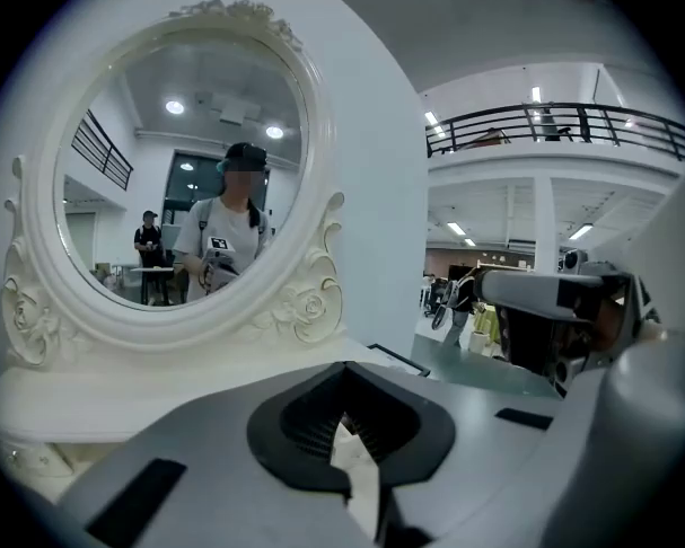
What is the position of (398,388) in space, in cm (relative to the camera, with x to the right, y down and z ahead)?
(2.6, 5.3, 6.8)

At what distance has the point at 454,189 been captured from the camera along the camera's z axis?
227.3 centimetres

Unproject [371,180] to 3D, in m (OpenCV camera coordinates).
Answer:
(0.082, -0.261, 0.440)

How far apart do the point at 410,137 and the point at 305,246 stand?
27.94 inches

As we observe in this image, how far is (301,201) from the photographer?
0.288 m

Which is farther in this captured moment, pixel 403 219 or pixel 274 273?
pixel 403 219

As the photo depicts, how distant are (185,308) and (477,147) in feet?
11.171

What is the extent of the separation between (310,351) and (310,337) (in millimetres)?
31

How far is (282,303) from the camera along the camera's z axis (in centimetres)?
28.6

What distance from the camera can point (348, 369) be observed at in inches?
3.96

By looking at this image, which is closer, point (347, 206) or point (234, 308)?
point (234, 308)

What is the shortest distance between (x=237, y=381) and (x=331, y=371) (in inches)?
9.31

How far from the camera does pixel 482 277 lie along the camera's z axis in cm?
11.1

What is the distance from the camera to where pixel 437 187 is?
231.8cm

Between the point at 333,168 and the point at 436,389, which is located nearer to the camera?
the point at 436,389

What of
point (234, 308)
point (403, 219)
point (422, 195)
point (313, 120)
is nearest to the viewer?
point (234, 308)

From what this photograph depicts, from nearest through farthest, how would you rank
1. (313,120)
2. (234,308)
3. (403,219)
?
1. (234,308)
2. (313,120)
3. (403,219)

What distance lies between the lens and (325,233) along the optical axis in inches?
12.60

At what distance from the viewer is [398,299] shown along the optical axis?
0.631 metres

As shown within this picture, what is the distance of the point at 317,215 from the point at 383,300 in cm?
37.0

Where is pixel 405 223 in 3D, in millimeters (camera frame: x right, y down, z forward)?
(235, -188, 600)

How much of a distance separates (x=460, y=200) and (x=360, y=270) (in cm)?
328.2

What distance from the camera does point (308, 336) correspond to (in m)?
0.323
